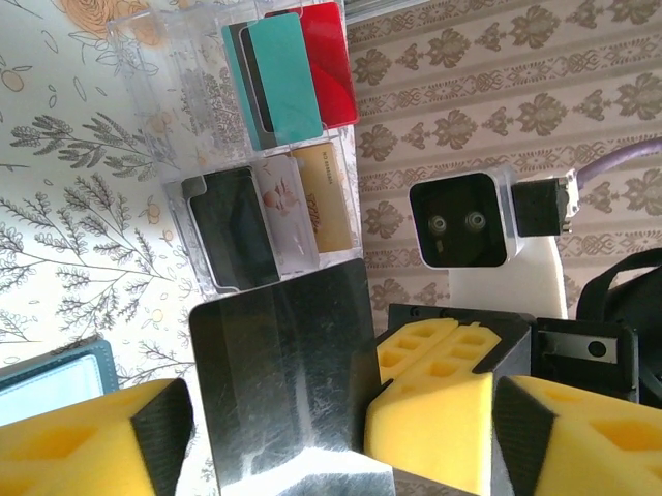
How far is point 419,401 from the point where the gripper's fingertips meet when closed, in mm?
29

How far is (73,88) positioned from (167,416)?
0.701ft

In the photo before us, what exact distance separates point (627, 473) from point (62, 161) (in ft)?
0.830

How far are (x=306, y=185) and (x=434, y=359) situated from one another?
8.11 inches

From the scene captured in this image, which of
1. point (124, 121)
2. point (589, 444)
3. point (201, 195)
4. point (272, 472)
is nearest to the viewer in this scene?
point (589, 444)

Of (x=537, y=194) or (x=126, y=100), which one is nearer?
(x=537, y=194)

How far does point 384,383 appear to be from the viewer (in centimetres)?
12.2

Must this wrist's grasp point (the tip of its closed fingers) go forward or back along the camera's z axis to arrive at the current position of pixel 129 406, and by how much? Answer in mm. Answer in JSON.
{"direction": "back", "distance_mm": 18}

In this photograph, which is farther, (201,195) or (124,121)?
(201,195)

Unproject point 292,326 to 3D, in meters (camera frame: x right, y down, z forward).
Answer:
(-0.010, 0.018, 0.095)

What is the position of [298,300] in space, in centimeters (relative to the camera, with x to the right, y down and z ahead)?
(-0.9, 1.2, 9.6)

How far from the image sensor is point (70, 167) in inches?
8.46

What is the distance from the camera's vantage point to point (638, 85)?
580 mm

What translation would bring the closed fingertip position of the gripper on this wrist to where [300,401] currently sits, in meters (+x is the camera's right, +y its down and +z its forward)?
(-0.010, 0.002, 0.002)

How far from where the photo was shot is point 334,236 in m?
0.322

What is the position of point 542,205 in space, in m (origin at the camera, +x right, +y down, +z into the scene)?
(0.084, -0.018, 0.162)

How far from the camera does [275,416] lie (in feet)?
0.300

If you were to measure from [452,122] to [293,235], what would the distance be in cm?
48.7

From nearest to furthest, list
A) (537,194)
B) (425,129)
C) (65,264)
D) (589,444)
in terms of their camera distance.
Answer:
(589,444), (537,194), (65,264), (425,129)

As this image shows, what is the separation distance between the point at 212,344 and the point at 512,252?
0.130 meters

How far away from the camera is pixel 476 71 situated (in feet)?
2.186

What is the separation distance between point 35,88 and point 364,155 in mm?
586

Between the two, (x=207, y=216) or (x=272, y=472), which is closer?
(x=272, y=472)

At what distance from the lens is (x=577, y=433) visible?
6.4 centimetres

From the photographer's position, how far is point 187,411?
0.093m

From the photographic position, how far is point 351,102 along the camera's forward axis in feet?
1.018

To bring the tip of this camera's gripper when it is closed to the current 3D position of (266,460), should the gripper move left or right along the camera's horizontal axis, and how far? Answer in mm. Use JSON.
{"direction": "left", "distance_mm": 17}
